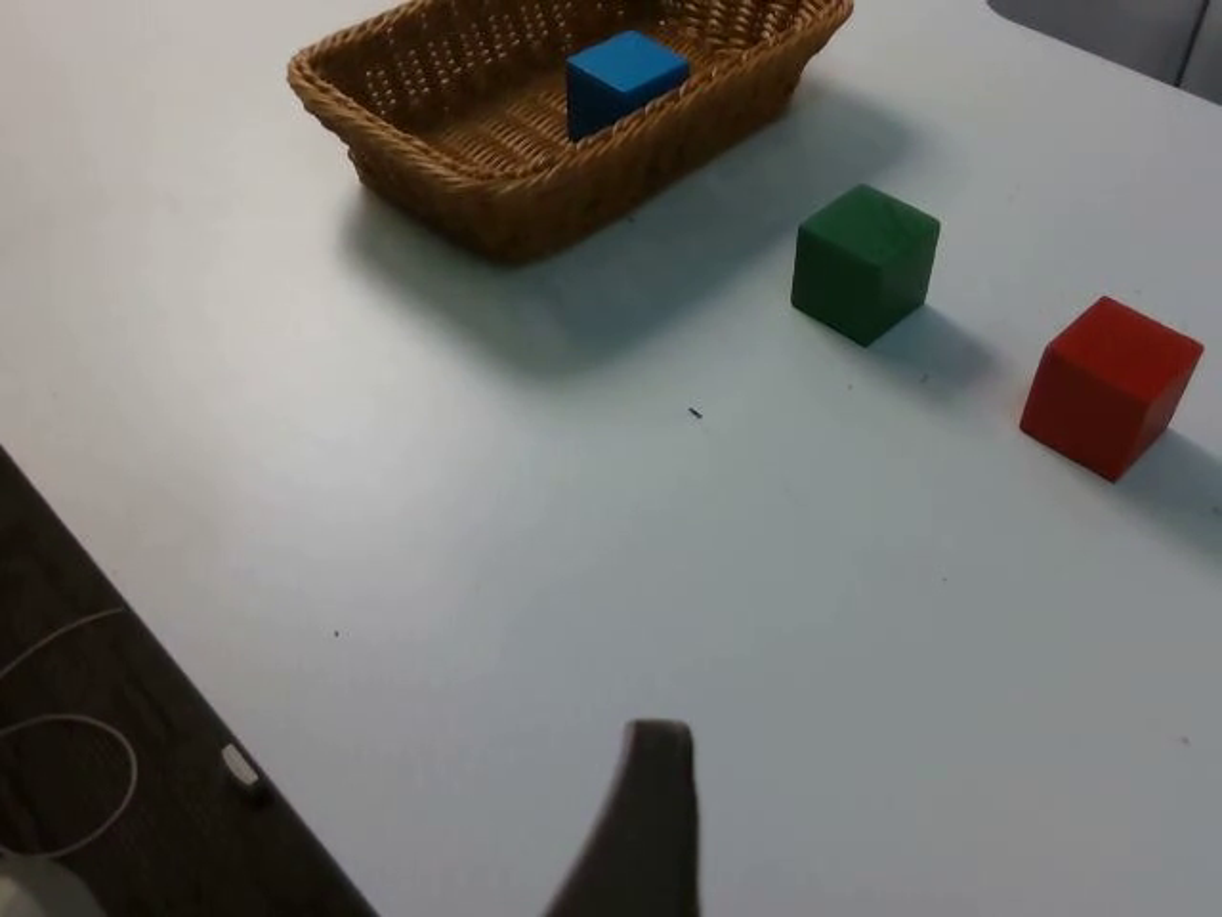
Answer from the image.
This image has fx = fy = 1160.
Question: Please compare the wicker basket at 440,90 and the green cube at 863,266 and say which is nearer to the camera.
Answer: That would be the green cube.

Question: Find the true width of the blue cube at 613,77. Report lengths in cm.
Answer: The blue cube at 613,77: about 6.4 centimeters.

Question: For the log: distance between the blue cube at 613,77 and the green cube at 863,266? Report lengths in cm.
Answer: Roughly 18.7 centimeters.

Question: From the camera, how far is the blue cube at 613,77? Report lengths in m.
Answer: Looks like 0.635 meters.

